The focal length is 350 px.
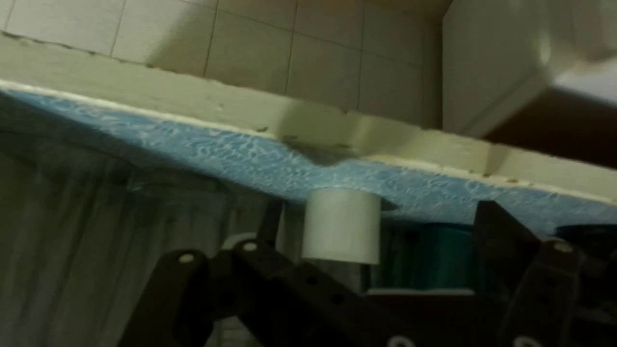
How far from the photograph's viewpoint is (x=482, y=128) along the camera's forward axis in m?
0.387

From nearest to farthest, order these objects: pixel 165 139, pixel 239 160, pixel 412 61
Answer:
pixel 165 139, pixel 239 160, pixel 412 61

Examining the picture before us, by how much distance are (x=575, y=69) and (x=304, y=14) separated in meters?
0.378

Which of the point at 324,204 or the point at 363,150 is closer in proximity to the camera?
the point at 363,150

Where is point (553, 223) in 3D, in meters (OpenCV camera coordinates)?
(0.209, 0.042, 0.305)

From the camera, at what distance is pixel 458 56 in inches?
18.93

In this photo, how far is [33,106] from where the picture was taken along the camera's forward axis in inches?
5.80

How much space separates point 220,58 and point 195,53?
3.2cm

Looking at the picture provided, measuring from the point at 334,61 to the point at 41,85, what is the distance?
1.435ft

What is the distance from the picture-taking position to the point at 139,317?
0.084m

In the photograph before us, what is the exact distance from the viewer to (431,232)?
363 mm

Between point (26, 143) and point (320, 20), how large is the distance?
0.439 meters

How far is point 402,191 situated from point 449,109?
31.0cm

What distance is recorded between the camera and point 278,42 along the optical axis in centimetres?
50.6

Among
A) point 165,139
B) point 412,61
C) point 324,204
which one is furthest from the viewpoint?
point 412,61

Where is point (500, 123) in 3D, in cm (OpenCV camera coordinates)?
(18.9, -5.1, 35.3)

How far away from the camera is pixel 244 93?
0.516ft

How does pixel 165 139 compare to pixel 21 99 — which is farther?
pixel 165 139

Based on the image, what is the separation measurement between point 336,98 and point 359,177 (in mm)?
318

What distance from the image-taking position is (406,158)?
0.178m

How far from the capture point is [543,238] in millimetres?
367

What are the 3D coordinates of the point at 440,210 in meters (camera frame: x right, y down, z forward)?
(0.108, 0.029, 0.293)

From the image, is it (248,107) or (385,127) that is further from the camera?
(385,127)
